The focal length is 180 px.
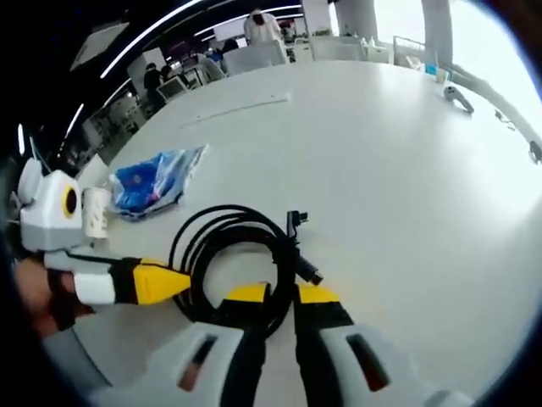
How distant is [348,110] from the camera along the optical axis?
0.873 feet

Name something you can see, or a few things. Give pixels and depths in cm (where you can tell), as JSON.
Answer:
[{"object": "packet", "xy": [152, 182]}, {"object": "table", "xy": [381, 153], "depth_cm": 18.9}, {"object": "white paper cup", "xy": [96, 212]}, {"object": "cable", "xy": [229, 246]}]

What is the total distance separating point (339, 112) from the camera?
0.266 metres

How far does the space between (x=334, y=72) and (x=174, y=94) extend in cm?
260.8

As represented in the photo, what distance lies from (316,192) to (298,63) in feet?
2.745

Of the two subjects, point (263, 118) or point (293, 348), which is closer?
point (293, 348)

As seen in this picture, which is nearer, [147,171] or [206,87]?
[147,171]

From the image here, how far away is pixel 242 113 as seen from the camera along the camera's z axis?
336 millimetres

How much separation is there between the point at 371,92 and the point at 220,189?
39.2 centimetres

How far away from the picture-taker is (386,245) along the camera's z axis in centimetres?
12.6

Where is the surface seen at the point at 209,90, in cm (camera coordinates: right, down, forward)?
(-30.8, -51.5, 62.6)

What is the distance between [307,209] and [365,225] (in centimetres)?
5.5

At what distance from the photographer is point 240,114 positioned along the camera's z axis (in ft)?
1.091

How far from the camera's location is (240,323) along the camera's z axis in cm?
6.4

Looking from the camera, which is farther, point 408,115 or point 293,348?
point 408,115

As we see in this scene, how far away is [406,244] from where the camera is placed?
0.121m

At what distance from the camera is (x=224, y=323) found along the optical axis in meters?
0.062

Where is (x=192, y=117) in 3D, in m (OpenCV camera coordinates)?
(-0.244, -0.250, 0.416)
